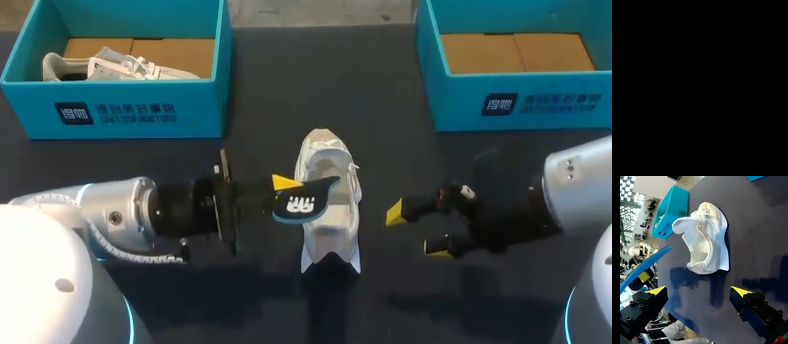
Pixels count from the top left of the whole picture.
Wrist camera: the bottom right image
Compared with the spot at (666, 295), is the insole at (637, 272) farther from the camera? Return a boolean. True
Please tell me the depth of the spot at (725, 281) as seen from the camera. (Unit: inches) 10.9in.
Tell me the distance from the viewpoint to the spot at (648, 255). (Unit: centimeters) 235.7cm.
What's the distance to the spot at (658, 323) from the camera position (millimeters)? 2087mm.
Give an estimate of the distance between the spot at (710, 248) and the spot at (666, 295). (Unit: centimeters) 15.9cm.
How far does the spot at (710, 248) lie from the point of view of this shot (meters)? 0.223m.
